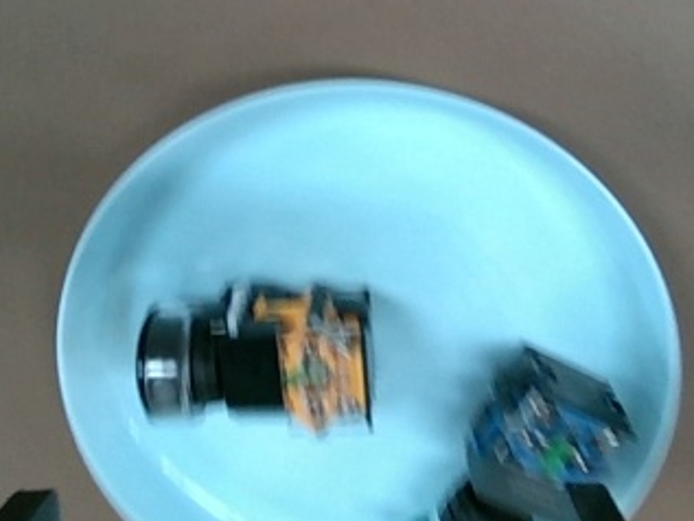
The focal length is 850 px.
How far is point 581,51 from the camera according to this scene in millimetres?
227

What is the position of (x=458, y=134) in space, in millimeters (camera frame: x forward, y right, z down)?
(234, 31, -35)

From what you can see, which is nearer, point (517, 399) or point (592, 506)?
point (592, 506)

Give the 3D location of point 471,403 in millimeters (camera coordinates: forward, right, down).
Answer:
(270, 39, 45)

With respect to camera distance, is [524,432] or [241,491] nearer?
[524,432]

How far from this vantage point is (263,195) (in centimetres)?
25.0

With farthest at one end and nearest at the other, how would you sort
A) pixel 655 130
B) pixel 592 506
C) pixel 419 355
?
1. pixel 419 355
2. pixel 655 130
3. pixel 592 506

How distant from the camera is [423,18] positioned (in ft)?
0.745

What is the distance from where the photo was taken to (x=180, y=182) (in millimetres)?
247

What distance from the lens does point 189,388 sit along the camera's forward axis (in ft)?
0.797

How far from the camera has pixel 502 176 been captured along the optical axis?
239 mm

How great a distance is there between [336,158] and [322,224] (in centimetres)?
2.1

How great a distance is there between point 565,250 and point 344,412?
7.9cm

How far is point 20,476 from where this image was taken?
0.301m

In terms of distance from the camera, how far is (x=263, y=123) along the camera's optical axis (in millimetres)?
234

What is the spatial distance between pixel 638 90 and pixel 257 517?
184 mm

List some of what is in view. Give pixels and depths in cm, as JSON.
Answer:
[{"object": "dish", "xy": [364, 193], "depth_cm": 24.7}, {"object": "orange switch", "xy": [274, 357], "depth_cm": 24.1}]

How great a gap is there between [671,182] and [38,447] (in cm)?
22.2
